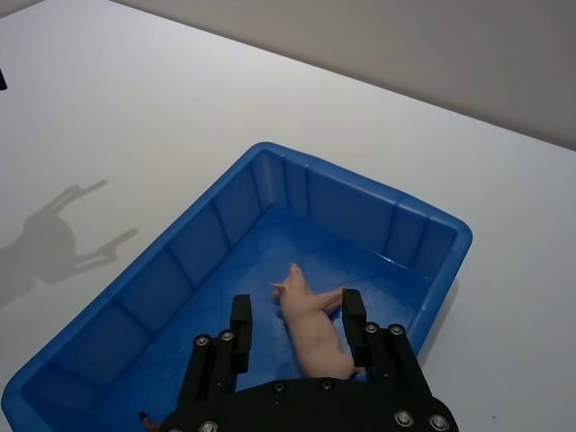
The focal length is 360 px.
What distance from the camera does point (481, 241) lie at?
0.303 metres

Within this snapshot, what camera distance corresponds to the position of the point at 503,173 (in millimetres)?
345

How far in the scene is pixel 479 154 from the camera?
1.187 feet

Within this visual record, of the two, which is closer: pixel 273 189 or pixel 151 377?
pixel 151 377

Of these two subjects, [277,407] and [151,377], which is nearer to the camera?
[277,407]

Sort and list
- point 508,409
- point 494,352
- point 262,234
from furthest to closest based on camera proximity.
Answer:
point 262,234
point 494,352
point 508,409

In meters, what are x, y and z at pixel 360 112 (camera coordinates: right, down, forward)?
(0.087, -0.121, 0.414)

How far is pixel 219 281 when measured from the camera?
0.971 ft

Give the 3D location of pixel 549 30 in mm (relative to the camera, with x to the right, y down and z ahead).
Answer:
(231, -164, 309)

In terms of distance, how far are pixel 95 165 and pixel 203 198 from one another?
216 mm

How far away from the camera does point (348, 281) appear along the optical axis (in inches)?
11.26

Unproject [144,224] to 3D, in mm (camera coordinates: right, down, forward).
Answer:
(-140, 8, 348)

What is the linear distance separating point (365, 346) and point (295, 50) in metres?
0.450

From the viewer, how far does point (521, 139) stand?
0.369 m

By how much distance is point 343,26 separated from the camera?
423 mm

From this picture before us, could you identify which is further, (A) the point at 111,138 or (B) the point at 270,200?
(A) the point at 111,138

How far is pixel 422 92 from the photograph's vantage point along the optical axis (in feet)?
1.380

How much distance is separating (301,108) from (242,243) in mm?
199

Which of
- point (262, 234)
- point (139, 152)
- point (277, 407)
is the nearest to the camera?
point (277, 407)

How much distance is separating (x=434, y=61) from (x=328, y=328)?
0.317m

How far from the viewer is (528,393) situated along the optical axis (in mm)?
231

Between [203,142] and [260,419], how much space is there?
0.354 metres

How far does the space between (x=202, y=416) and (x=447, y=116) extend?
39.9cm
